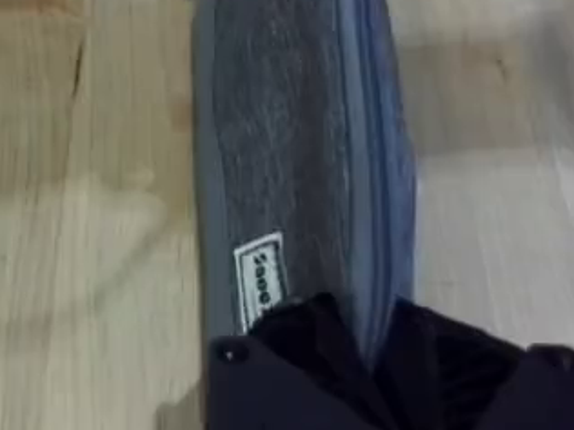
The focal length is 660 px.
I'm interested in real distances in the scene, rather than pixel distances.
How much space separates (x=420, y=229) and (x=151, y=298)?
12.3 centimetres

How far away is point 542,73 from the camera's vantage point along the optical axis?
0.36 metres

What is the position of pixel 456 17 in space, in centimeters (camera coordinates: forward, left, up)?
(36.8, -8.6, 10.2)

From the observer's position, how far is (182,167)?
11.44 inches

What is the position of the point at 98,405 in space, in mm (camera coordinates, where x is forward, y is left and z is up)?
(236, 70, -71)

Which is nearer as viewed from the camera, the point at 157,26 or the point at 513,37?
the point at 157,26

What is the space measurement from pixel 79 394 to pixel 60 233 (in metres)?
0.07

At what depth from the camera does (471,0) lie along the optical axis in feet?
1.23

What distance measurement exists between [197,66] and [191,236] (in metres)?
0.08

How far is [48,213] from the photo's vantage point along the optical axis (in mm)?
266

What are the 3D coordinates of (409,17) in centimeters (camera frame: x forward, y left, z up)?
(36.1, -6.1, 10.1)

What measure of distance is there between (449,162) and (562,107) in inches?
2.86

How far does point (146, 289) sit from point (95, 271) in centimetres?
2.2

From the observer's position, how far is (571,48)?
374mm

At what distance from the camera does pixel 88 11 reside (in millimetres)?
318

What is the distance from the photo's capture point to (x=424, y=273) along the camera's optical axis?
29.4 centimetres

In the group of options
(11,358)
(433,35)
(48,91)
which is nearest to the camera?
(11,358)

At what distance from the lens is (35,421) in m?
0.23

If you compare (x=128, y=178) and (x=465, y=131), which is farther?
(x=465, y=131)

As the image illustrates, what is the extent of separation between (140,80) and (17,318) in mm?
126

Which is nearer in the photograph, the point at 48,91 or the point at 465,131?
the point at 48,91

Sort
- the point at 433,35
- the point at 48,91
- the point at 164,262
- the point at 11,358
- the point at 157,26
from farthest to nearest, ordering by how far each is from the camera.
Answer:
1. the point at 433,35
2. the point at 157,26
3. the point at 48,91
4. the point at 164,262
5. the point at 11,358

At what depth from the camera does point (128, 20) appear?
32.1 cm
